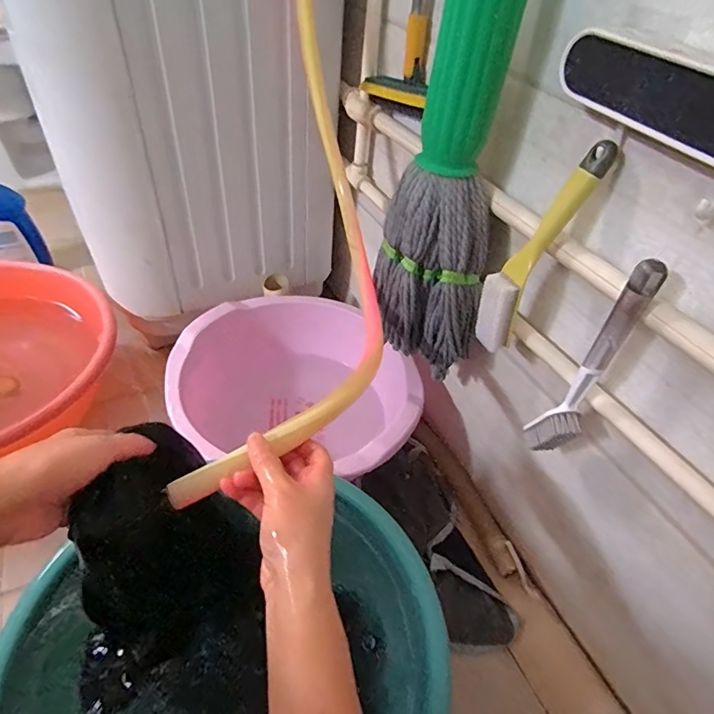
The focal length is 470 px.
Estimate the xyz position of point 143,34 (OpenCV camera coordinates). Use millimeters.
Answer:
(-275, -415, 608)

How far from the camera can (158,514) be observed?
532 mm

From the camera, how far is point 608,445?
0.527 meters

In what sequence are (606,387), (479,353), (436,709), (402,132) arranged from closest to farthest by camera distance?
(436,709), (606,387), (479,353), (402,132)

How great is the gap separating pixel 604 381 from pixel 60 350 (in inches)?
37.68

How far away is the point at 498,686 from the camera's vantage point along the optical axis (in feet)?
2.083

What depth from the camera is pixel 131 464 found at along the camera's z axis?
533 millimetres

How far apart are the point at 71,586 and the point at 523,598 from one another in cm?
57.5

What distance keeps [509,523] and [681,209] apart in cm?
49.9

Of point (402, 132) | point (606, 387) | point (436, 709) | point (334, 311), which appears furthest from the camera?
point (334, 311)

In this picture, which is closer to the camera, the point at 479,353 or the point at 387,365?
the point at 479,353

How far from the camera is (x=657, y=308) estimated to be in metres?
0.404

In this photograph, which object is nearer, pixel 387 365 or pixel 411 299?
pixel 411 299

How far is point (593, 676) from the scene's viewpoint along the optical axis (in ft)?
2.016

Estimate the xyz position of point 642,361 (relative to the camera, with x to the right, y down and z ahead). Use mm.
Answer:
(276, 5, 459)

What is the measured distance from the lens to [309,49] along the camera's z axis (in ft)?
2.067

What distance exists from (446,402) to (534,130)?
0.452 metres

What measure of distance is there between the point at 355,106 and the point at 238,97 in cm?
18.0

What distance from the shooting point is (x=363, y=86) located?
2.381 ft

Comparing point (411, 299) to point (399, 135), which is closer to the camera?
point (411, 299)

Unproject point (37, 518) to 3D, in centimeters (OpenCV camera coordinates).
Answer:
(-20.2, 10.2, 29.9)

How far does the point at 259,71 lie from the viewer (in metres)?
0.690

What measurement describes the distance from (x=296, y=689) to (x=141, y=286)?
0.747m
